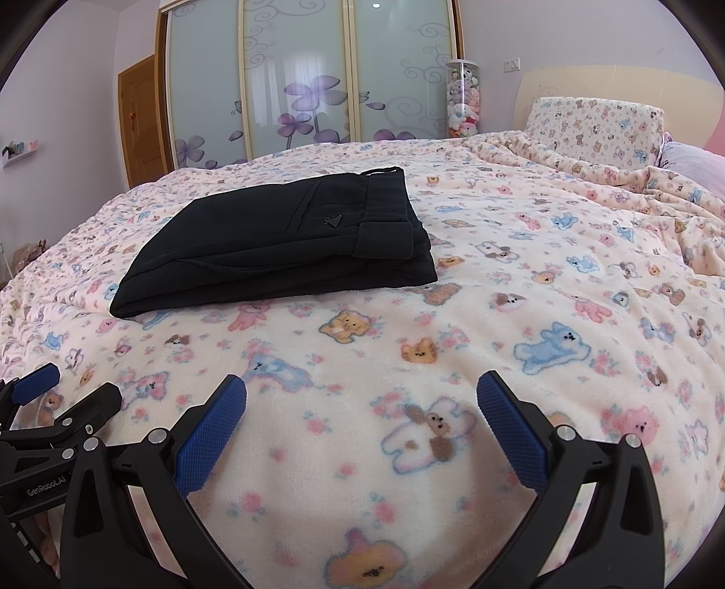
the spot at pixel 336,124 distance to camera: 186 cm
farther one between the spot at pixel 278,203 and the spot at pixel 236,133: the spot at pixel 236,133
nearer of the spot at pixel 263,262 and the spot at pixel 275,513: the spot at pixel 275,513
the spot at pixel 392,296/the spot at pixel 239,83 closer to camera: the spot at pixel 392,296
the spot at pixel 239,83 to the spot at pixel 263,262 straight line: 231 cm
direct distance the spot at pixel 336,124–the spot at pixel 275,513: 227 cm
